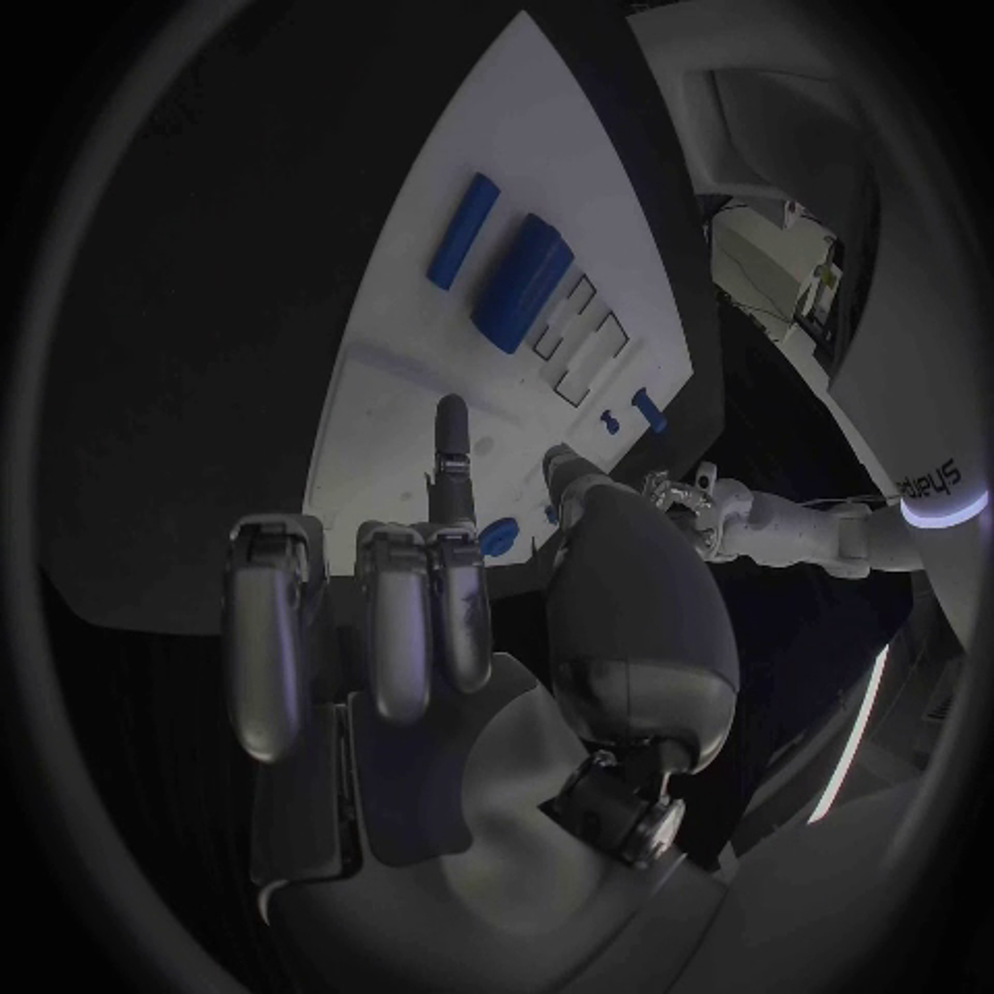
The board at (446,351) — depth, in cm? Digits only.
17.0
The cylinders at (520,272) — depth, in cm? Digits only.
12.7
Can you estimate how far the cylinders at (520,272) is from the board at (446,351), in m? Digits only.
0.065
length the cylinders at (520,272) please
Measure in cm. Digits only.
5.9
